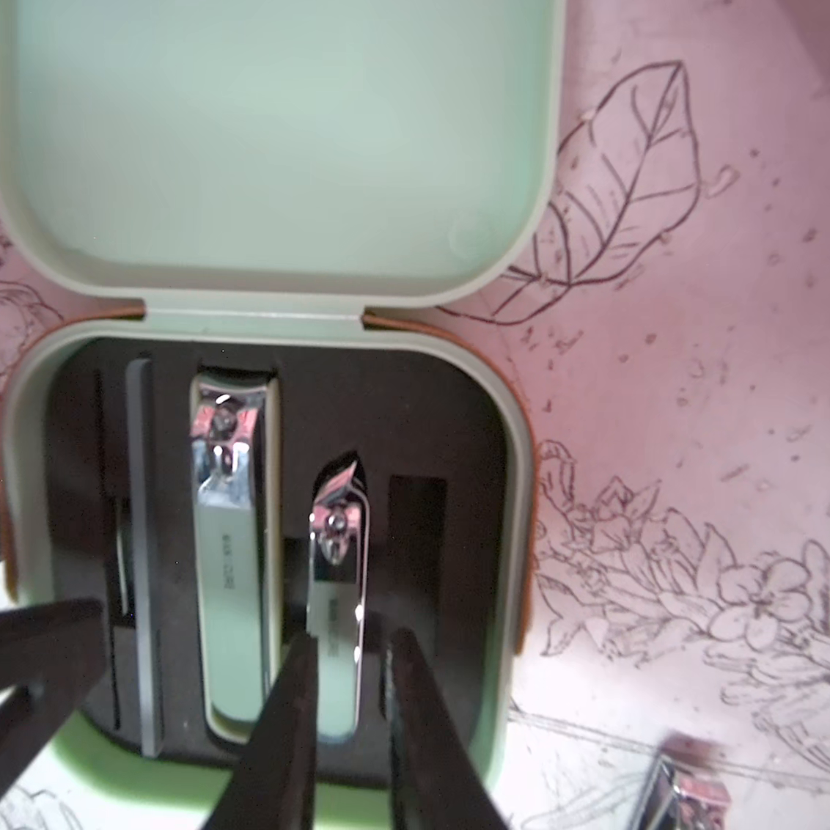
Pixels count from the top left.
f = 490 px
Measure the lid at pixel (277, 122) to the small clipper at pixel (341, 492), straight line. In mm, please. 72 mm
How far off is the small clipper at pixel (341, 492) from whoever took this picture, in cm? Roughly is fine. 10 cm
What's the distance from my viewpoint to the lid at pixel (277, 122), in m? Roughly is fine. 0.10 m
